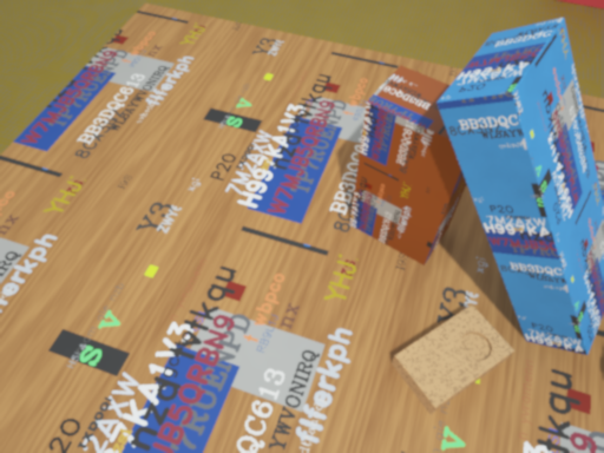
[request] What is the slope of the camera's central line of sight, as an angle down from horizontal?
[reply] about 55°
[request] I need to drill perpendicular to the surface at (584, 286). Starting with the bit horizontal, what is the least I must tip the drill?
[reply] about 34°
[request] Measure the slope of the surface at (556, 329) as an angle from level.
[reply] about 90°
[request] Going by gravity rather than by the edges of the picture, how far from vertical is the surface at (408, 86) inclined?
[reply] about 90°
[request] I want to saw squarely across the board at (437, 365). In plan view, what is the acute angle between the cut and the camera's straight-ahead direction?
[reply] about 33°
